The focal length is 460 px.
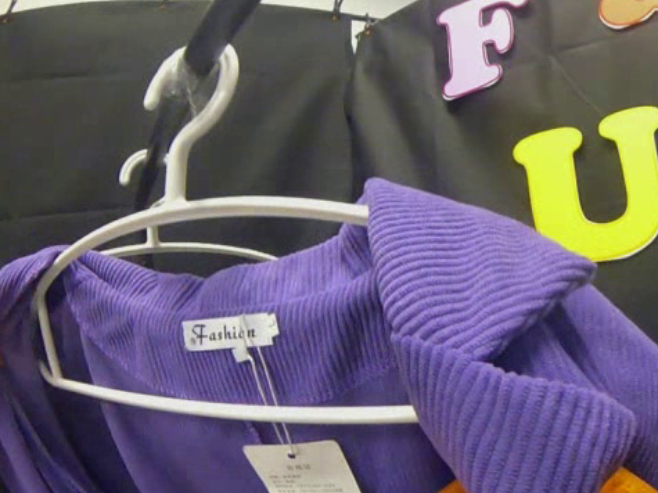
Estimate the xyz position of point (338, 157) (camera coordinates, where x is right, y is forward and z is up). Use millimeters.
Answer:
(21, 1522, 341)

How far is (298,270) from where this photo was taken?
21.6 centimetres

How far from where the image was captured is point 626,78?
0.661m

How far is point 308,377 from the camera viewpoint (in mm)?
186

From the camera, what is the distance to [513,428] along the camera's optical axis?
98 millimetres

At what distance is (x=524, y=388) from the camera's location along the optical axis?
100 mm

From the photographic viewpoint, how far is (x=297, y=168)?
1445 millimetres

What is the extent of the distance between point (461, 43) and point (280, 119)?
672mm

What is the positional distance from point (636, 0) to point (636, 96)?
25.9 cm

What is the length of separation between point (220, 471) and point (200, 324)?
81mm

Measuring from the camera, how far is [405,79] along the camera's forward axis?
1218 millimetres

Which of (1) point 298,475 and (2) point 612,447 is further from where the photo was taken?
(1) point 298,475

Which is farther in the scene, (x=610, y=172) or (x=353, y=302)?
(x=610, y=172)

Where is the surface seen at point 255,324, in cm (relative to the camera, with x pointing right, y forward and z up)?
(-3.6, 20.1, -3.9)

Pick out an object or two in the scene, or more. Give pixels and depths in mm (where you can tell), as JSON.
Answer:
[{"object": "white hanger", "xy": [209, 213]}, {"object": "purple sweater", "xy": [320, 391], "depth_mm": 182}]

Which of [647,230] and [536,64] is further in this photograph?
[536,64]

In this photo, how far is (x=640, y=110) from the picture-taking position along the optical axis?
640 mm

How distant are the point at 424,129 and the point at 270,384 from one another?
3.510 ft
